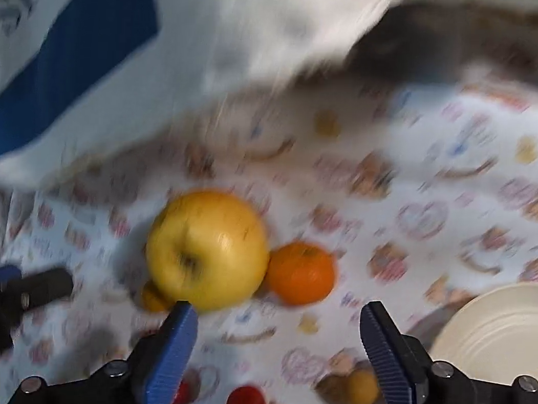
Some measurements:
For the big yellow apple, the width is 8.4 centimeters.
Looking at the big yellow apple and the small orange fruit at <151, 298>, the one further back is the small orange fruit.
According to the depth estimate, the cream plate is 16.7 centimeters from the camera.
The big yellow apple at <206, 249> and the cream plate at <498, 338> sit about 20.6 centimeters from each other.
